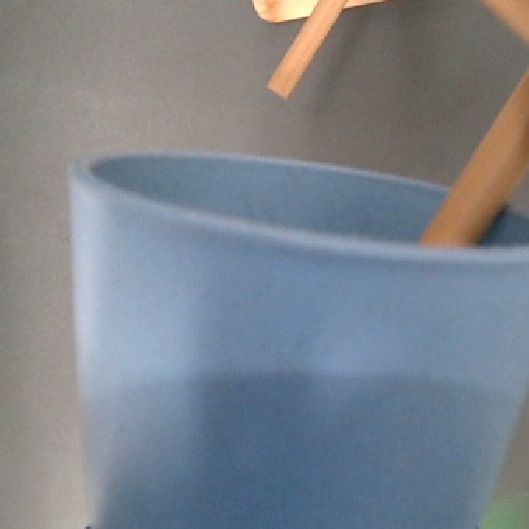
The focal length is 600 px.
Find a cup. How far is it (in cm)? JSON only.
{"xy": [304, 377], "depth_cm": 7.7}
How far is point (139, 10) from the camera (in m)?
0.376
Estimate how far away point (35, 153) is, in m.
0.435
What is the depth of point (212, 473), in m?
0.081
